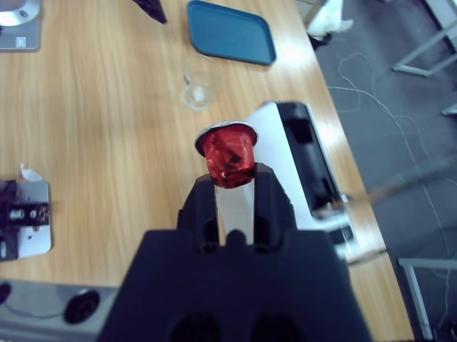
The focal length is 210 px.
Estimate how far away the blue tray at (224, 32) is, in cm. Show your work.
Physical span ≈ 23.2 cm
Edges: (188, 23), (273, 45)
Span in pixels = √((273 - 188)² + (45 - 23)²) = 88 px
Distance = focal length × physical span / span in pixels = 210 × 23.2 / 88 = 55.4 cm
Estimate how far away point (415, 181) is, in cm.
185.8
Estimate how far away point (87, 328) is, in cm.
30.0
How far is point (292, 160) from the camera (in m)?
0.242
